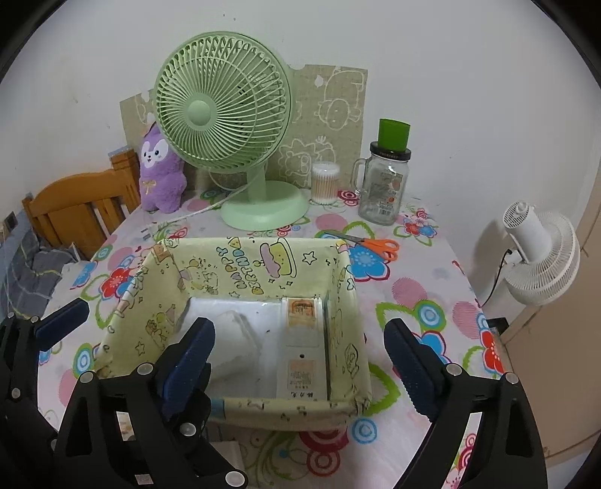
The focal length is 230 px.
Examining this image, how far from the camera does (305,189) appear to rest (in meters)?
0.504

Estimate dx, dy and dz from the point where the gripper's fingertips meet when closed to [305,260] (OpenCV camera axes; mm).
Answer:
(6, -34, 95)

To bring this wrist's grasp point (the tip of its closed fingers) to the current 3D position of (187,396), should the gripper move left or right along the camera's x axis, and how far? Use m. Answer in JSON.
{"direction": "left", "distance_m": 0.047}

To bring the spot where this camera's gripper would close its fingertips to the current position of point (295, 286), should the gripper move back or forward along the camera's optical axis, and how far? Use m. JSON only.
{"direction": "forward", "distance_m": 0.114}

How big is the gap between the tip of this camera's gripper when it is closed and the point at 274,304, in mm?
137

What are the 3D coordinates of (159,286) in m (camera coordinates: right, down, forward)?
(-0.144, 0.030, 0.208)

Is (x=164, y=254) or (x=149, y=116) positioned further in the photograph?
(x=149, y=116)

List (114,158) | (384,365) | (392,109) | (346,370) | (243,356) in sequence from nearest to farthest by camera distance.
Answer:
(346,370), (243,356), (384,365), (392,109), (114,158)

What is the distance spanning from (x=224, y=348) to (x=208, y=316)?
0.073 meters

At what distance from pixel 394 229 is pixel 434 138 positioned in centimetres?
25.6

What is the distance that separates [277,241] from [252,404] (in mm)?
144

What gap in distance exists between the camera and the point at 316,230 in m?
0.392

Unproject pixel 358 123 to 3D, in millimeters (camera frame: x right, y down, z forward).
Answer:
(127, -282, 415)

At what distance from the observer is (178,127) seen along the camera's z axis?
0.252m

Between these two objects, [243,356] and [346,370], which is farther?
[243,356]

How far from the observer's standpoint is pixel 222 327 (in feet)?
0.689

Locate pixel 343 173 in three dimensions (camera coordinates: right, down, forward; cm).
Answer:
(10.3, -19.0, 49.2)

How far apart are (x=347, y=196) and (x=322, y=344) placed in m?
0.361

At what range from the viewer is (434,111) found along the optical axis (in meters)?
0.367

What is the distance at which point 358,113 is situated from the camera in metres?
0.400

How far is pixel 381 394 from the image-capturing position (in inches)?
7.51

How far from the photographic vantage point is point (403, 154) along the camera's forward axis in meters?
0.317

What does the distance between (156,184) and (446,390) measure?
21.18 inches

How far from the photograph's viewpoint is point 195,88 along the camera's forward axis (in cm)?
20.6

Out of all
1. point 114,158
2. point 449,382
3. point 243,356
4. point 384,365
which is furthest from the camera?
point 114,158

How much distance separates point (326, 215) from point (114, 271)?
0.411 m

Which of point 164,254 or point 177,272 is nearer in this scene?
point 164,254
